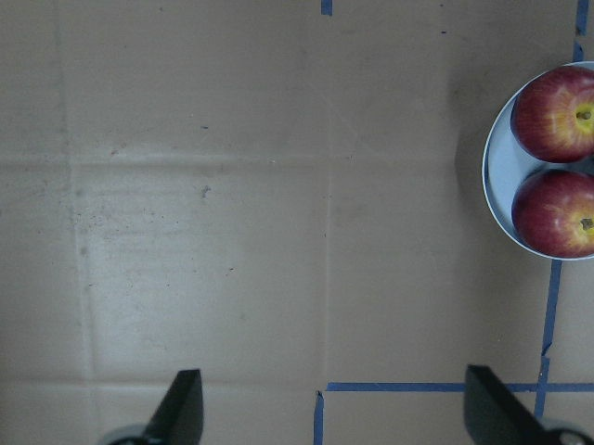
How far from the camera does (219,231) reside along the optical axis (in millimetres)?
422

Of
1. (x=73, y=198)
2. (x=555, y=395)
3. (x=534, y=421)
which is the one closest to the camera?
(x=534, y=421)

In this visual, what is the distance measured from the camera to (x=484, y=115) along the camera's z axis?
1.323 feet

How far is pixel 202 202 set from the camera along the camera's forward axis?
418mm

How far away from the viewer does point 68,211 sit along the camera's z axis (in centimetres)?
41.9

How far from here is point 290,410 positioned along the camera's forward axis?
453 mm

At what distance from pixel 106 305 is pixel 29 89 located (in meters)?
0.22

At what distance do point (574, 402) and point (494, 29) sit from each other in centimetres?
38.9

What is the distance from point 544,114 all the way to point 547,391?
29.2 centimetres

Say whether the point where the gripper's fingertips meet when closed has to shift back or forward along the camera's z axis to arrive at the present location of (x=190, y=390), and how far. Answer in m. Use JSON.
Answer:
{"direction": "back", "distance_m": 0.028}

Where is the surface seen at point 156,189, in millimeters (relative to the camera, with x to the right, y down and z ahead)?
(-137, -33, 416)

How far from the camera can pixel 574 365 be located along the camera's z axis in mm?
445

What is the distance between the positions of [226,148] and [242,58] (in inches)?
3.28

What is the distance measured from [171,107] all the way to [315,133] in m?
0.14

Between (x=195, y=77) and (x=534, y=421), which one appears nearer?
(x=534, y=421)

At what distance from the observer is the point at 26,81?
1.311 ft

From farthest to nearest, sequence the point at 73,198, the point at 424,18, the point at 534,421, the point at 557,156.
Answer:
the point at 73,198 → the point at 424,18 → the point at 557,156 → the point at 534,421

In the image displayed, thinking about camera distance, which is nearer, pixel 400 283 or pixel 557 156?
pixel 557 156

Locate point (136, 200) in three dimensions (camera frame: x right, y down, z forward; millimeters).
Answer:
(-156, -23, 417)

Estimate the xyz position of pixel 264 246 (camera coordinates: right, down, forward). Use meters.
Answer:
(-0.034, 0.022, 0.425)

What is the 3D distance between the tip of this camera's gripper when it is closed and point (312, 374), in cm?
30.3

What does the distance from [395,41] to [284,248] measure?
0.722ft

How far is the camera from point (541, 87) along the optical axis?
34.5 cm

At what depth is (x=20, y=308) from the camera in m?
0.43

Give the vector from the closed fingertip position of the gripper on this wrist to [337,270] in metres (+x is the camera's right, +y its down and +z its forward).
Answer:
(0.027, -0.012, 0.268)

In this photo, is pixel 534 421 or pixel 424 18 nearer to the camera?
pixel 534 421

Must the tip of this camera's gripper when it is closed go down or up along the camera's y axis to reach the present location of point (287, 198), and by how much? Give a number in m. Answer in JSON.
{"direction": "up", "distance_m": 0.082}
